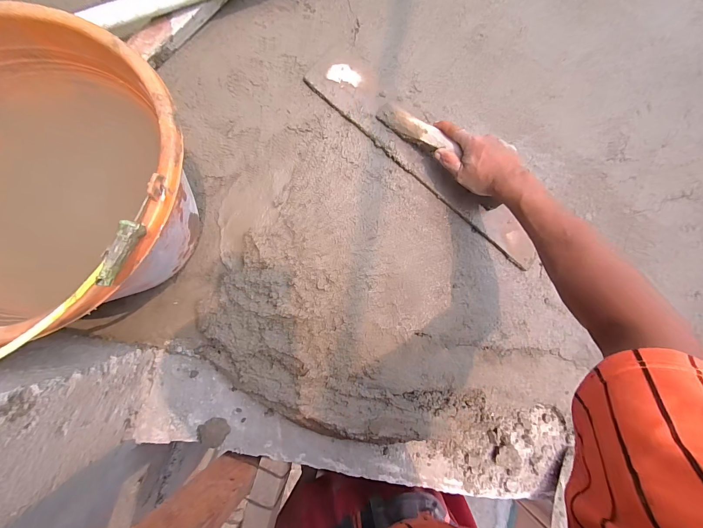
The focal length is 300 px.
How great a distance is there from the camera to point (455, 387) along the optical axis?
47.3cm

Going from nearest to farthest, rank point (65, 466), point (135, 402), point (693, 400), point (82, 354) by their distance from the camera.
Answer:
point (693, 400) → point (65, 466) → point (82, 354) → point (135, 402)

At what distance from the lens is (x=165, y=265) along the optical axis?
35.9 cm

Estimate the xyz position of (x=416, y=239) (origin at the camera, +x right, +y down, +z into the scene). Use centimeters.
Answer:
(10.7, -4.0, 48.4)

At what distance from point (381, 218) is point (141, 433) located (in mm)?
460

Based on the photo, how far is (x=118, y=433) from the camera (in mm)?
369

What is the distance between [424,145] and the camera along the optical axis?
0.470 metres

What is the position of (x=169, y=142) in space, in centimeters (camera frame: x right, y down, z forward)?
(-15.7, -10.5, 25.5)

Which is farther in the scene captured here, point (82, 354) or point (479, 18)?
point (479, 18)

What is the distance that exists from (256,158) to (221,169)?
0.057m

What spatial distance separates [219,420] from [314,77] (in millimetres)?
552

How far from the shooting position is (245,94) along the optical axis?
476 mm

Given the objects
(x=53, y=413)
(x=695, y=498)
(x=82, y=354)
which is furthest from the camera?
(x=82, y=354)

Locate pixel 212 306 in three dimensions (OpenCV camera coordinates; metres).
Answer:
(-0.195, 0.059, 0.415)

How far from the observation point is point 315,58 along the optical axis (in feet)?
1.623

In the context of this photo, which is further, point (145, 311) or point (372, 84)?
point (372, 84)

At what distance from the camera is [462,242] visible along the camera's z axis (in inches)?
19.40

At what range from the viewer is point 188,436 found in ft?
1.376

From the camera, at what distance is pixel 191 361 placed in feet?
1.402

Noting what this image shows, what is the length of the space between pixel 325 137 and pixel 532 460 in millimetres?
631

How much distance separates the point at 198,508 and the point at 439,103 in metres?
0.643

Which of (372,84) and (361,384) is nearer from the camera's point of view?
(361,384)

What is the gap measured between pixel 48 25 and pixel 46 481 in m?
0.413
